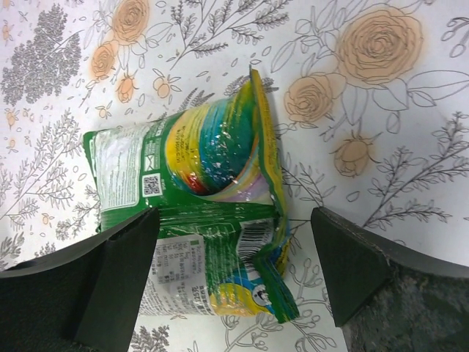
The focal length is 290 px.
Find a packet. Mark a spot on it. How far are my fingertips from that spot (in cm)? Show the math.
Where the fingertips would meet: at (235, 215), depth ≈ 14.9 cm
Packet: at (202, 164), depth ≈ 14.4 cm
Ahead = object depth − fingertip depth = 14.4 − 14.9 = -0.5 cm
Right of the fingertips ≈ -1.7 cm
Down from the fingertips ≈ -2.6 cm
Distance = √(ahead² + right² + down²) = √((-0.5)² + (-1.7)² + (-2.6)²) = 3.1 cm
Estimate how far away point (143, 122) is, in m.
0.21
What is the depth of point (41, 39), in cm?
27.5
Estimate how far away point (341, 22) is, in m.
0.15
